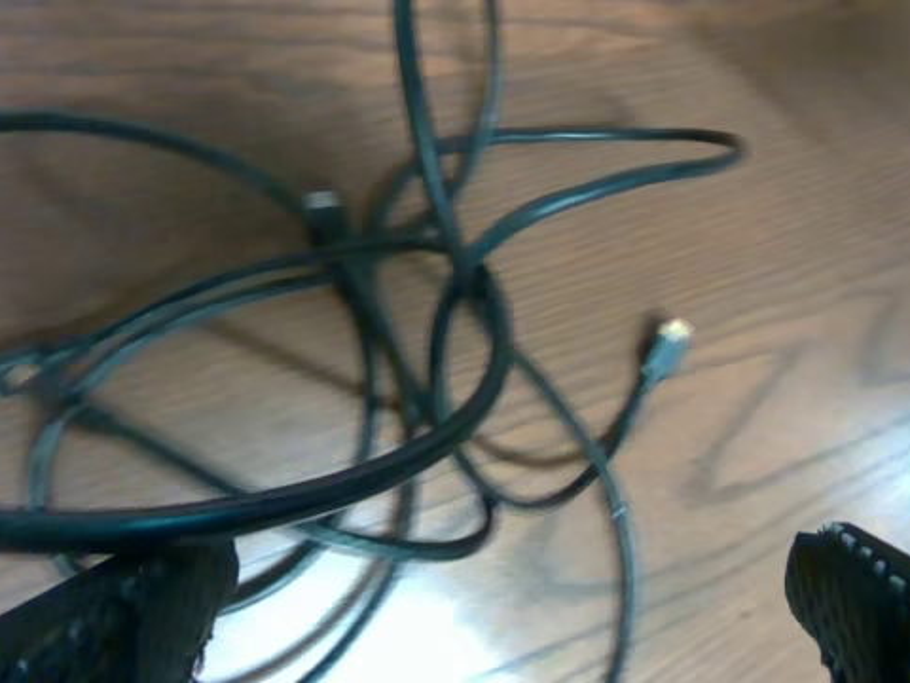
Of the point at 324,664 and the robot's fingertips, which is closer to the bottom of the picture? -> the point at 324,664
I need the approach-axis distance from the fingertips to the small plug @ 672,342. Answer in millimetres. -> roughly 199 millimetres
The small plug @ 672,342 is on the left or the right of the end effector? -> right
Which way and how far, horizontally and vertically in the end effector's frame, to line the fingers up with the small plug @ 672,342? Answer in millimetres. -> 75 millimetres to the right; 60 millimetres down
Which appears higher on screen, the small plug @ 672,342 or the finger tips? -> the small plug @ 672,342
